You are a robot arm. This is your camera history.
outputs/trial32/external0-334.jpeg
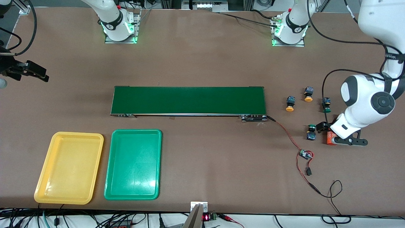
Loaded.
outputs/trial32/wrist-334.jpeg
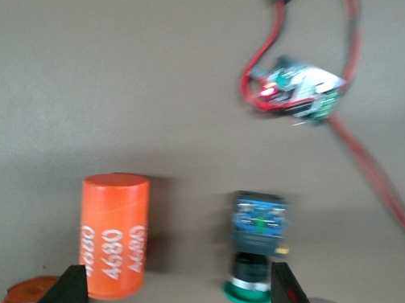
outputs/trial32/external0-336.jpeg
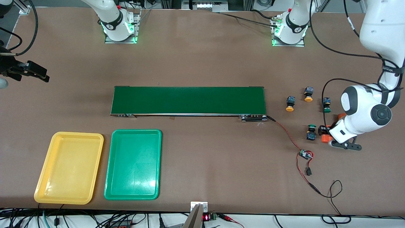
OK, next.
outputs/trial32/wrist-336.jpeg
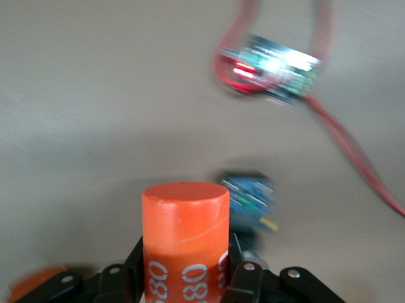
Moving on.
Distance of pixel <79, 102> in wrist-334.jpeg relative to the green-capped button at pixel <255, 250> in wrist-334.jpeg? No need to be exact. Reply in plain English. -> The segment joining the green-capped button at pixel <255, 250> in wrist-334.jpeg and pixel <79, 102> in wrist-334.jpeg has a length of 17 cm.
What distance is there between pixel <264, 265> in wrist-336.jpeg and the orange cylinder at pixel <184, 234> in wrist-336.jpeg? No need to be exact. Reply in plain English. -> Pixel <264, 265> in wrist-336.jpeg and the orange cylinder at pixel <184, 234> in wrist-336.jpeg are 13 cm apart.
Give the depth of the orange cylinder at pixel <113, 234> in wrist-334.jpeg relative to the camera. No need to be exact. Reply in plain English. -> The orange cylinder at pixel <113, 234> in wrist-334.jpeg sits 20 cm from the camera.
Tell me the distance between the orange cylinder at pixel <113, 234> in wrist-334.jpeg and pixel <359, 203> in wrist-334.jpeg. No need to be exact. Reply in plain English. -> A straight line from the orange cylinder at pixel <113, 234> in wrist-334.jpeg to pixel <359, 203> in wrist-334.jpeg would be 18 cm long.
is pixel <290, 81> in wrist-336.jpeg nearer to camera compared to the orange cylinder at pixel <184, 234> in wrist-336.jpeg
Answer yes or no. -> no
